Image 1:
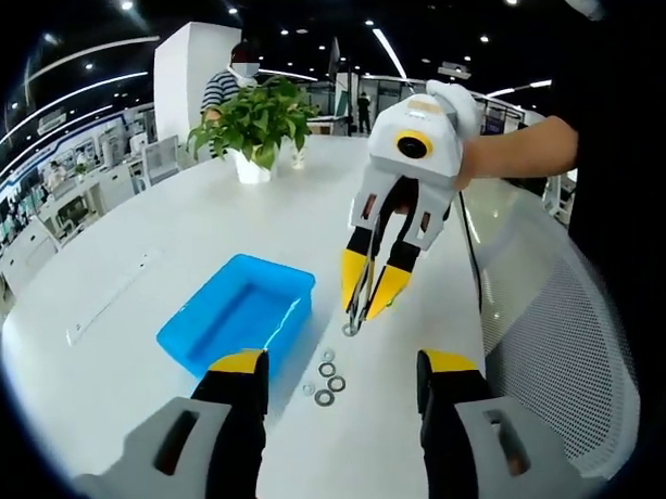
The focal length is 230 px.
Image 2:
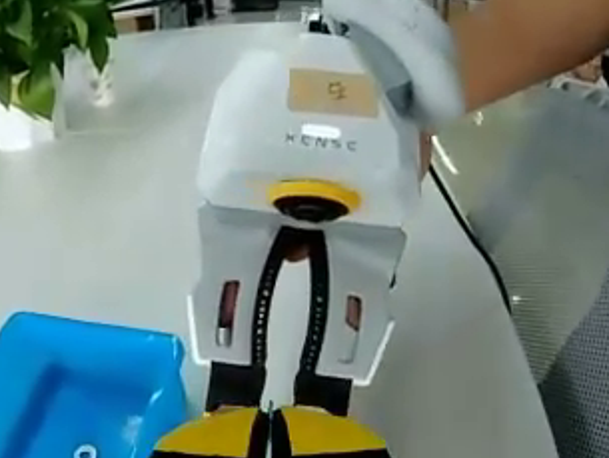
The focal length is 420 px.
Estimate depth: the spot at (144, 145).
0.556 meters
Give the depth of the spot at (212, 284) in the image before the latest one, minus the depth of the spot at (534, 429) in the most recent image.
0.036 meters
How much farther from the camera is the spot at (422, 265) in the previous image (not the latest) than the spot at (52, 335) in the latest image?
0.144 meters
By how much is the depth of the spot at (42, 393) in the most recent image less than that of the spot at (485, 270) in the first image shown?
0.125 meters
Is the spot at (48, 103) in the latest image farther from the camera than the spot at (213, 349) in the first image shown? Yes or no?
yes
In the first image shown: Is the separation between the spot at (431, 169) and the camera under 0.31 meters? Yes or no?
yes
